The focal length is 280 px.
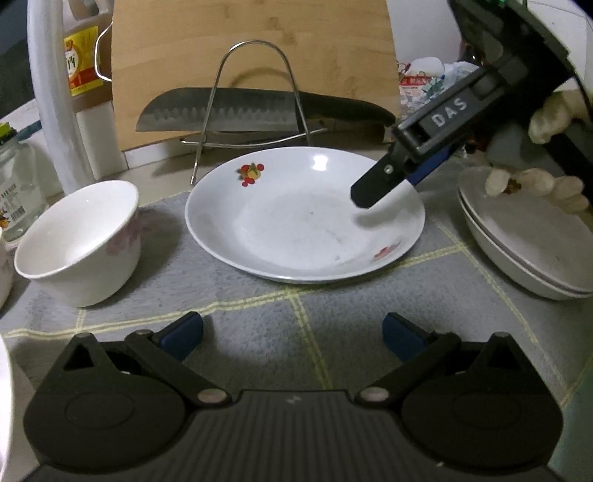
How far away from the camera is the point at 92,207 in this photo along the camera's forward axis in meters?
0.18

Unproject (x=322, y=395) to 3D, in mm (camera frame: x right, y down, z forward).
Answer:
(7, 35, 59)

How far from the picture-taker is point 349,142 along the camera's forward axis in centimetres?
37.3

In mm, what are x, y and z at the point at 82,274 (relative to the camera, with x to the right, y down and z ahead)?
(-122, 16, 126)

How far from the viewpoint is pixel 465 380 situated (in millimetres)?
56

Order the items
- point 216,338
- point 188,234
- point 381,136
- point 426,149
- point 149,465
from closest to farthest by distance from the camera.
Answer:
point 149,465
point 426,149
point 216,338
point 188,234
point 381,136

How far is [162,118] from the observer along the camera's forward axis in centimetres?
24.0

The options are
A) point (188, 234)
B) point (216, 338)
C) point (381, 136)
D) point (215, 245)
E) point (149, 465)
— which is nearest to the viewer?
point (149, 465)

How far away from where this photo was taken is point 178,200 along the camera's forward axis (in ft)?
0.85

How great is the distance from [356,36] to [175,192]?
0.957 ft

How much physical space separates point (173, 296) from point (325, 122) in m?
0.24

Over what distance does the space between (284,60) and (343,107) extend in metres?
0.08

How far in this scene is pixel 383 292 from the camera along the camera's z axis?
16.8 cm

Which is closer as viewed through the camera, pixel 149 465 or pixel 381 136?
pixel 149 465

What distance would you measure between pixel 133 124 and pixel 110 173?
0.14 m

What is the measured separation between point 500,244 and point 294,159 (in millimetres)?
202

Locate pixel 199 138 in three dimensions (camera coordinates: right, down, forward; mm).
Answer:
(-103, -120, 275)

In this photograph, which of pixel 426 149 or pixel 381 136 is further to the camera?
pixel 381 136

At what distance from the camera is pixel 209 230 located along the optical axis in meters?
0.18

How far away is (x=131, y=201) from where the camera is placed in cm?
17.1

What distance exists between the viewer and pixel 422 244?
0.666 ft

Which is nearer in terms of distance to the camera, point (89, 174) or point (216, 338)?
point (216, 338)

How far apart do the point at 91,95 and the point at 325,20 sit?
31.9cm
